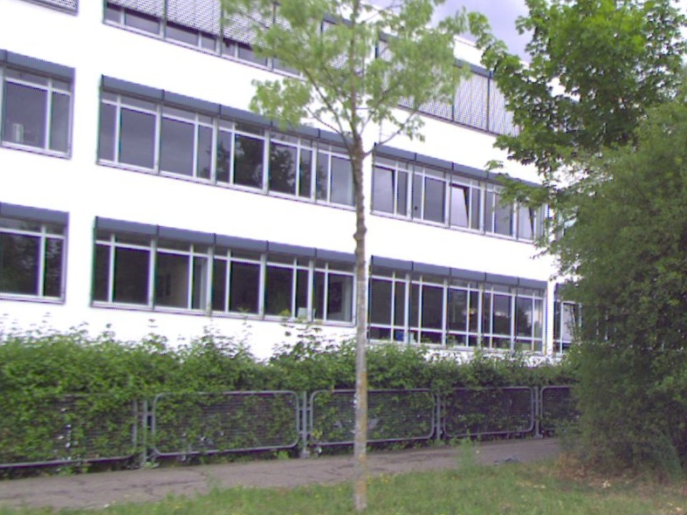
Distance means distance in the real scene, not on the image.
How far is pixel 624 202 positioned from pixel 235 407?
6160 mm

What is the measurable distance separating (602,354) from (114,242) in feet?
58.0

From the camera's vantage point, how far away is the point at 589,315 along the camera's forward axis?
354 inches

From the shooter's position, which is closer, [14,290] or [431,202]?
[14,290]

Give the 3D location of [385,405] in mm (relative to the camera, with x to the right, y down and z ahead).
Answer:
(661, 2235, 13468)

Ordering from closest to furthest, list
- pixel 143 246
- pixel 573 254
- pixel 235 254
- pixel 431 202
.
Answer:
pixel 573 254
pixel 143 246
pixel 235 254
pixel 431 202

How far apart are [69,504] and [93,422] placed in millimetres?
2709

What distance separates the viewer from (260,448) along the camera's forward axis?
40.4 feet

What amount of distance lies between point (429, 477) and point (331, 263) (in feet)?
70.0

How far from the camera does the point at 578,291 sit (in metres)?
9.19

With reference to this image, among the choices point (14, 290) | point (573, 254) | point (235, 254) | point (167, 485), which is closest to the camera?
point (167, 485)

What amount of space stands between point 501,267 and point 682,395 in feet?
76.1

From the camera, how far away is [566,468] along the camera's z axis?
31.3 feet

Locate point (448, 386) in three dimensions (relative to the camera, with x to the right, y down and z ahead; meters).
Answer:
(1.75, 2.05, 14.17)

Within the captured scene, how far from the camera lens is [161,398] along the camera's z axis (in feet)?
37.4

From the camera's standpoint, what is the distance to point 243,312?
26.2m

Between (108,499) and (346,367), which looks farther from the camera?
(346,367)

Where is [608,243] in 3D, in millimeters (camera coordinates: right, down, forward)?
(2676, -139, 8544)

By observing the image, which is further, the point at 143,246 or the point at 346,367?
the point at 143,246

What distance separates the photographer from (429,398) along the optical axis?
45.7 ft

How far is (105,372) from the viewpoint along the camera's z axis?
1104 cm

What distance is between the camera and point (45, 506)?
26.7 ft

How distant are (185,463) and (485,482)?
504cm
